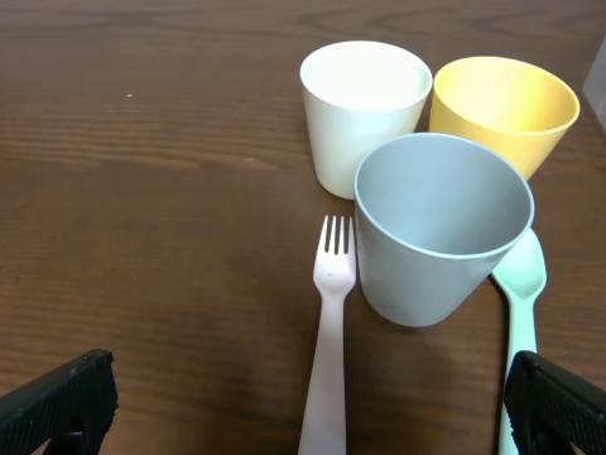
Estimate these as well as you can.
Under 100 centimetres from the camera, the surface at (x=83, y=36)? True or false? True
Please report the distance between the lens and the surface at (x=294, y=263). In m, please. 0.257
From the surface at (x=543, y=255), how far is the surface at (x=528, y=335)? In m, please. 0.068
